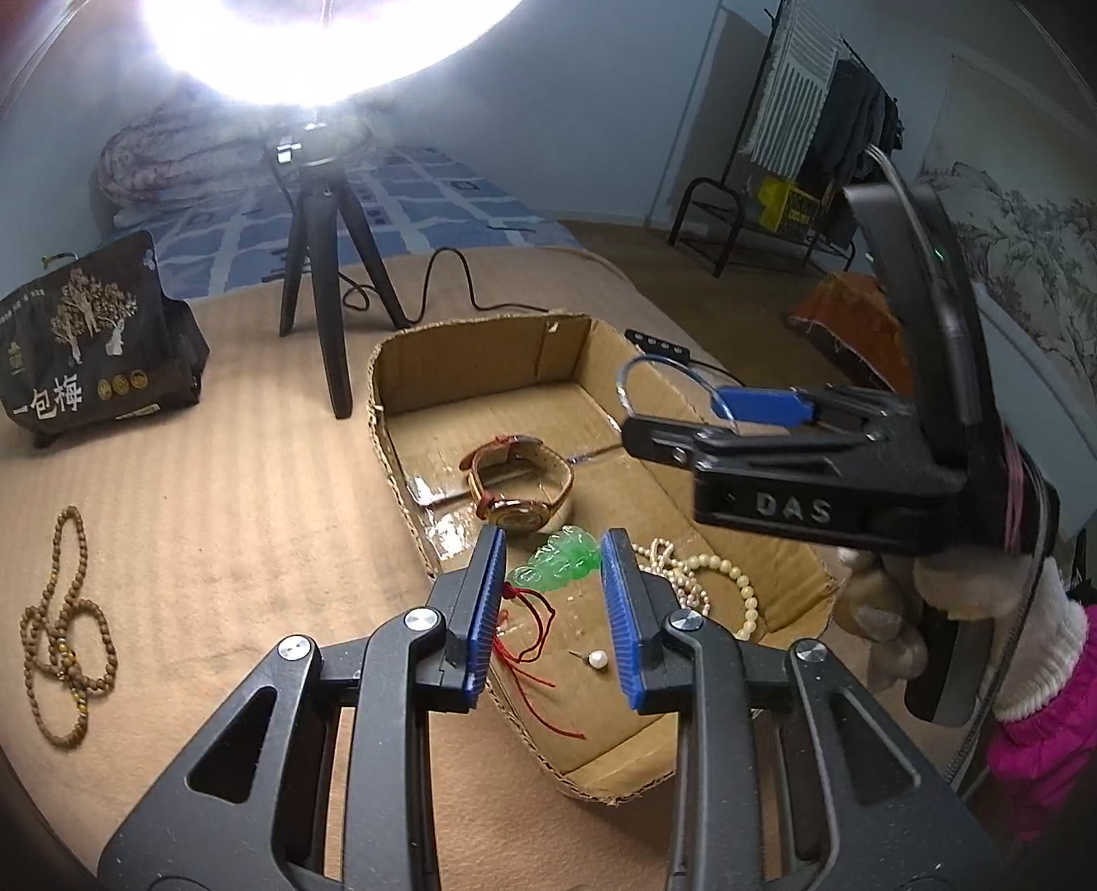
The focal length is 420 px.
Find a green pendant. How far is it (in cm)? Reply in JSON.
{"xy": [559, 563], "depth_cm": 11.7}
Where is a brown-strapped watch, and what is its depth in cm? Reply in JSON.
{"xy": [520, 480], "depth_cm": 25.5}
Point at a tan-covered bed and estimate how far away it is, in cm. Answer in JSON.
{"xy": [227, 507], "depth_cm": 19.9}
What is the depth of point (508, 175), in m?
1.471
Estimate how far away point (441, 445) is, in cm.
26.2
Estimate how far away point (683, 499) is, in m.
0.265
